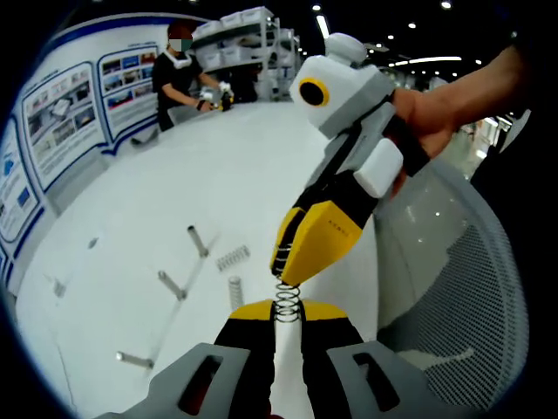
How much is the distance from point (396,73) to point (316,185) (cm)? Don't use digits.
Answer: Five hundred forty-two centimetres
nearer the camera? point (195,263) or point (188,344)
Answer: Point (188,344)
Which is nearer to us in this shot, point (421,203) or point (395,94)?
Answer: Point (395,94)
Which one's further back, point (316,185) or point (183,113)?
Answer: Point (183,113)
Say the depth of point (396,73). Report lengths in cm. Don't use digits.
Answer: Three hundred two centimetres
